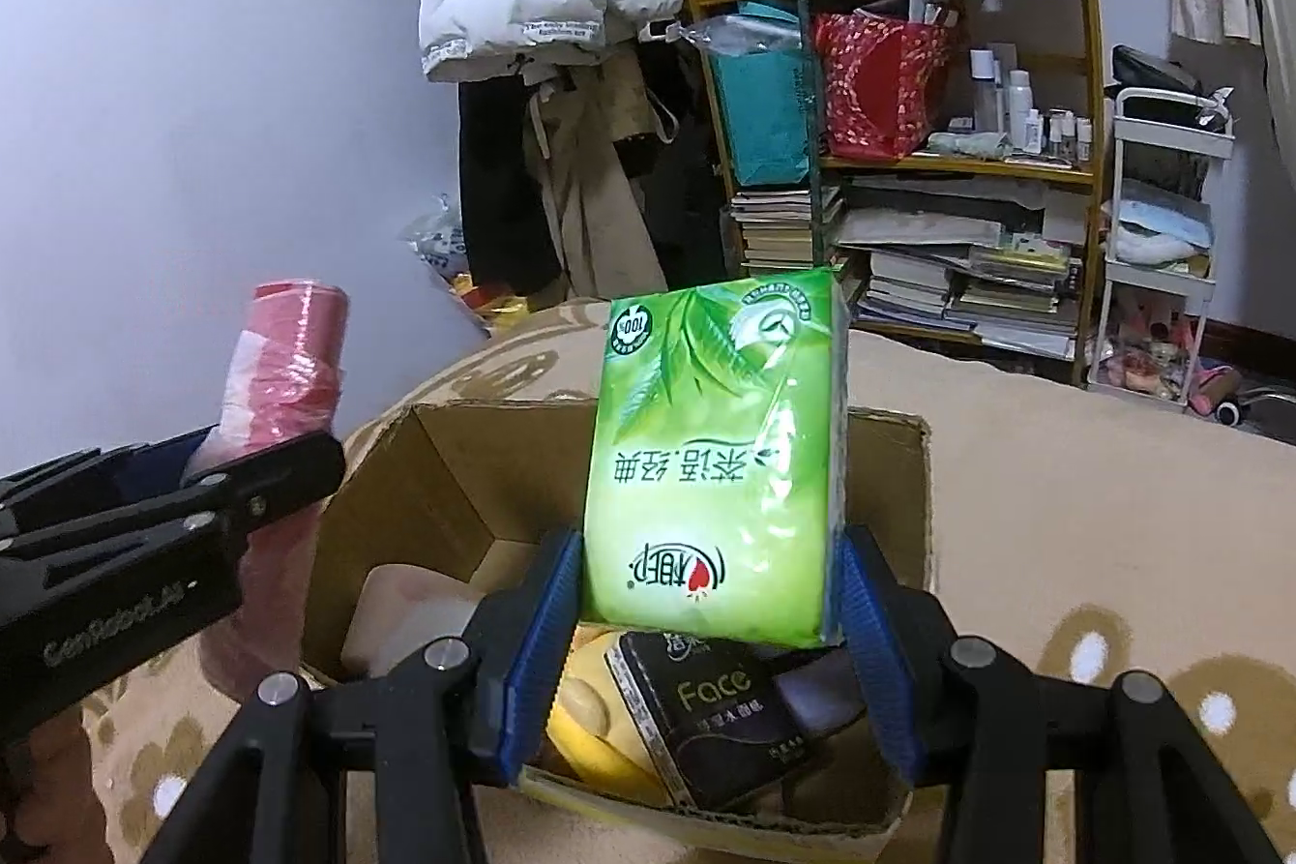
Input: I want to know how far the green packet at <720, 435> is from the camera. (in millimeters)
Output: 112 millimeters or so.
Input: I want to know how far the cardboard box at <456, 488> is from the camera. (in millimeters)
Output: 300 millimeters or so.
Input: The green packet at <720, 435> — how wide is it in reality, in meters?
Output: 0.050 meters wide.
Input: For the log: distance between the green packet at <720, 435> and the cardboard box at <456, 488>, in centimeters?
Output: About 23.9 centimeters, straight-line.
